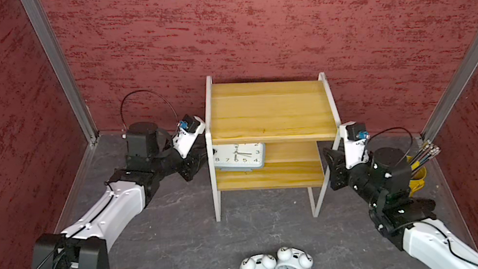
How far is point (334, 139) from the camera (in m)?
0.771
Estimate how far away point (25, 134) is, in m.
0.905
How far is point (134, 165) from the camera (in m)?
0.712
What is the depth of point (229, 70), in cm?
107.0
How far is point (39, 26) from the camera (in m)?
0.932
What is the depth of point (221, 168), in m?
0.922
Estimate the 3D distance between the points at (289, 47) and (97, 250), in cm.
77.4
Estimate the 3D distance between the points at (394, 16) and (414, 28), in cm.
7.3
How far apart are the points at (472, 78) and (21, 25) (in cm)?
125.0
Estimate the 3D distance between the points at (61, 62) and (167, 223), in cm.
55.9
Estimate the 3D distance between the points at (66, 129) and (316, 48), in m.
0.810
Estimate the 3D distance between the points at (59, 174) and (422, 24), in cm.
113.0
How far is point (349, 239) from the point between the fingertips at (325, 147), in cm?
31.3
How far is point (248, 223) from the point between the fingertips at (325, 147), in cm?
33.5
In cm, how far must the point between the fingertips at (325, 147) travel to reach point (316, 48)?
34.9
